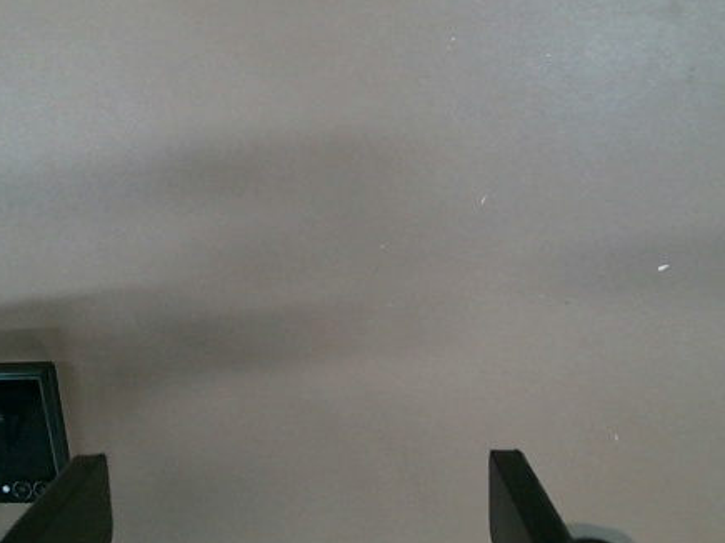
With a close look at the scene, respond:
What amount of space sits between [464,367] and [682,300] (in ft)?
0.39

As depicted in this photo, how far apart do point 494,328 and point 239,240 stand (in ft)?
0.48

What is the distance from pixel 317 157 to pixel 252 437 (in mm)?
168

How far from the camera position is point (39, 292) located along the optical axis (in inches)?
14.45

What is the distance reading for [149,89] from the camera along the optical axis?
333 millimetres

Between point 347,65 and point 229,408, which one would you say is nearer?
point 347,65

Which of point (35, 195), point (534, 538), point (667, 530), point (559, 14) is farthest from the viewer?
point (667, 530)

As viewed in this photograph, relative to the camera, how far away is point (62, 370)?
0.38m

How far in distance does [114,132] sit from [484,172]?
19.8cm

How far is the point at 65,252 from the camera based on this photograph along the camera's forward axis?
0.36 m

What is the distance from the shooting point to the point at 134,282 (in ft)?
1.19

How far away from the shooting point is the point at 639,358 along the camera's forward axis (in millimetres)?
352

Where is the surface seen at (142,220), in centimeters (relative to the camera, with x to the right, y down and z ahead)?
(-12.2, -2.8, 35.2)

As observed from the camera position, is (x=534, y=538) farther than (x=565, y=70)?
No

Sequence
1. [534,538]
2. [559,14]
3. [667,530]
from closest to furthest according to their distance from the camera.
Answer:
[534,538] → [559,14] → [667,530]

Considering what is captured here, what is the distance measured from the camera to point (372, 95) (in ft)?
1.07

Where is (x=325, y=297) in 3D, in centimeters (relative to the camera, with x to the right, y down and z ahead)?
(-2.0, 1.4, 35.5)

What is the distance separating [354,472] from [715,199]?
0.24m

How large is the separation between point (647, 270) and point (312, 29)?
213mm

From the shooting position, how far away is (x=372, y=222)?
343mm

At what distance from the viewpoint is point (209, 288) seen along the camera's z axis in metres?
0.36

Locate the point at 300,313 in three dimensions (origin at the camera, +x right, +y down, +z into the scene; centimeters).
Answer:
(-3.4, 2.3, 35.9)

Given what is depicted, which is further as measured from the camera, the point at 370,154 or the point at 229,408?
the point at 229,408
